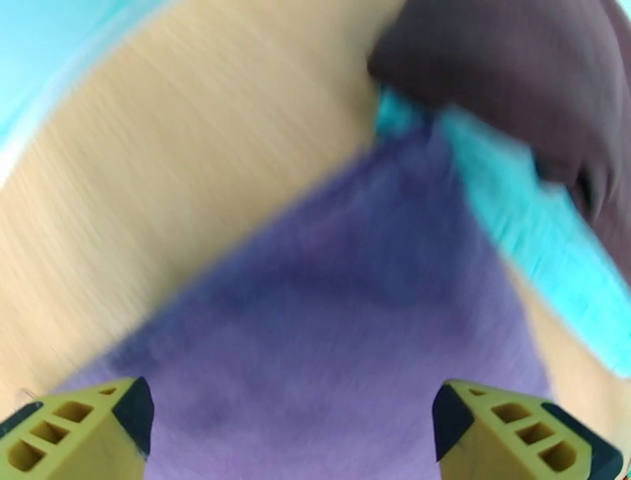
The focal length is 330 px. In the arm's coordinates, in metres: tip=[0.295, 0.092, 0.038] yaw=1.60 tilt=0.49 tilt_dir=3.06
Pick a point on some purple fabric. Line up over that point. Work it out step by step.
Purple fabric: at (300, 364)
Spot straight below the gripper: (297, 372)
Error right in the image ≈ 0.001 m
Error up in the image ≈ 0.003 m
Image right, in the arm's axes = (cos(yaw), sin(yaw)) = (cos(1.60), sin(1.60)) = (-0.029, 1.000)
Image up, in the arm's axes = (-sin(yaw), cos(yaw)) = (-1.000, -0.029)
Move = error right · image right + error up · image up = 0.001 · (-0.029, 1.000) + 0.003 · (-1.000, -0.029) = (-0.003, 0.001) m
Target = tip + move = (0.295, 0.092) + (-0.003, 0.001) = (0.292, 0.093) m
Distance to move = √((-0.003)² + 0.001²) = 0.003 m
Lined up already (within 0.02 m)? 0.003 < 0.02, so yes
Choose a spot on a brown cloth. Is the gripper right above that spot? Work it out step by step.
Brown cloth: at (539, 69)
Spot straight below the gripper: (297, 372)
Error right in the image ≈ 0.070 m
Error up in the image ≈ 0.101 m
Image right, in the arm's axes = (cos(yaw), sin(yaw)) = (cos(1.60), sin(1.60)) = (-0.029, 1.000)
Image up, in the arm's axes = (-sin(yaw), cos(yaw)) = (-1.000, -0.029)
Move = error right · image right + error up · image up = 0.070 · (-0.029, 1.000) + 0.101 · (-1.000, -0.029) = (-0.103, 0.067) m
Target = tip + move = (0.295, 0.092) + (-0.103, 0.067) = (0.192, 0.159) m
Distance to move = √((-0.103)² + 0.067²) = 0.123 m
Lined up (within 0.02 m)? 0.123 ≥ 0.02, so no
